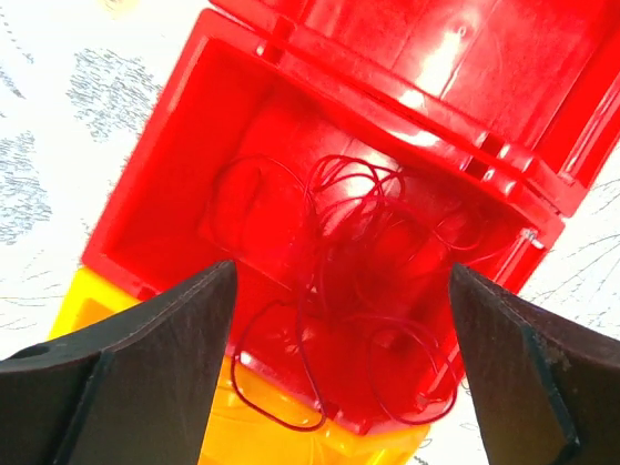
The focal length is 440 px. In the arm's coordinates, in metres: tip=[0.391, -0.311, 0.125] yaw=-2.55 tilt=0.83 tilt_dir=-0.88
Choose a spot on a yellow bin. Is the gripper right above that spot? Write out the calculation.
Yellow bin: pixel (278, 452)
Where the gripper would land: (362, 244)
Gap right in the picture ≈ -0.050 m
Gap up in the picture ≈ -0.129 m
Picture right, in the arm's axes = (cos(yaw), sin(yaw)) = (cos(-2.55), sin(-2.55)) = (-0.830, -0.558)
Picture up, in the arm's axes = (-sin(yaw), cos(yaw)) = (0.558, -0.830)
Move = gap right · picture right + gap up · picture up = -0.050 · (-0.830, -0.558) + (-0.129) · (0.558, -0.830) = (-0.030, 0.135) m
Goal = tip + move = (0.391, -0.311) + (-0.030, 0.135) = (0.361, -0.176) m
Length of the move = √((-0.030)² + 0.135²) = 0.138 m
Lined up (within 0.02 m)? 0.138 ≥ 0.02, so no
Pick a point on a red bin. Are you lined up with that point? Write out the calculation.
Red bin: pixel (366, 18)
Where the gripper would land: (362, 244)
Gap right in the picture ≈ 0.002 m
Gap up in the picture ≈ 0.121 m
Picture right, in the arm's axes = (cos(yaw), sin(yaw)) = (cos(-2.55), sin(-2.55)) = (-0.830, -0.558)
Picture up, in the arm's axes = (-sin(yaw), cos(yaw)) = (0.558, -0.830)
Move = gap right · picture right + gap up · picture up = 0.002 · (-0.830, -0.558) + 0.121 · (0.558, -0.830) = (0.066, -0.102) m
Goal = tip + move = (0.391, -0.311) + (0.066, -0.102) = (0.457, -0.413) m
Length of the move = √(0.066² + (-0.102)²) = 0.121 m
Lined up (within 0.02 m)? 0.121 ≥ 0.02, so no
